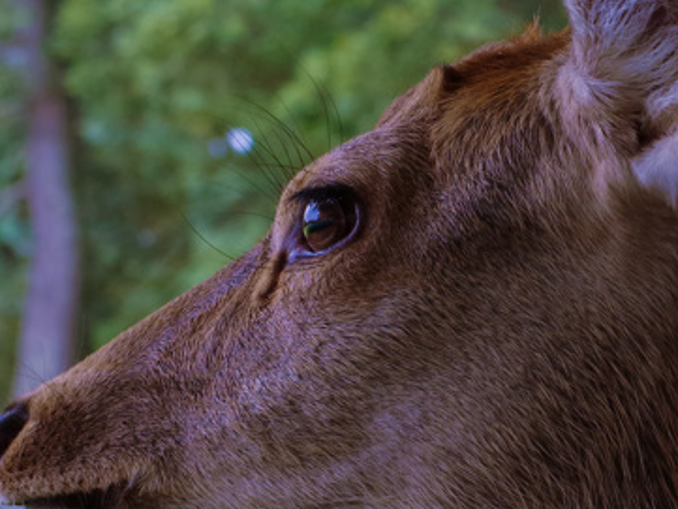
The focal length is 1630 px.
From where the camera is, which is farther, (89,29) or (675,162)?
(89,29)

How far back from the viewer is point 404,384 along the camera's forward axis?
114 centimetres

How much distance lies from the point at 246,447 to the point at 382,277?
0.52 feet

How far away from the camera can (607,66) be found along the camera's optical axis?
3.53 ft

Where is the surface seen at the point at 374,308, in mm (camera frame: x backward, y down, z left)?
(-1161, 39, -26)

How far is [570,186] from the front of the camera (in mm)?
1123

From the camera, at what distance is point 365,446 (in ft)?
3.78

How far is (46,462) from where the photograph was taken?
120 centimetres

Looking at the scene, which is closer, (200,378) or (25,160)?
(200,378)

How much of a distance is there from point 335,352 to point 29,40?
11.7m

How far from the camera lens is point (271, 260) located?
124cm

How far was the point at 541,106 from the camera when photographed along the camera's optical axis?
45.8 inches

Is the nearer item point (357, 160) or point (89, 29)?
point (357, 160)

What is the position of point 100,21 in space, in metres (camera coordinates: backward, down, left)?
(-11.23, -1.53, 1.55)

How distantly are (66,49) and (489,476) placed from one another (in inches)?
419

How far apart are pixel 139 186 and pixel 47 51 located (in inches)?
45.5

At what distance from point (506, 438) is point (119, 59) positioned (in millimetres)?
10216

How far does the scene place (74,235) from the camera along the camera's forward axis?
12.1 metres

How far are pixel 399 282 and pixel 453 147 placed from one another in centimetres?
11

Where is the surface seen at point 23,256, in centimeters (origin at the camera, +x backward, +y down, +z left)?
(-1369, 3, 252)

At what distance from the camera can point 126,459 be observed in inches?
47.3
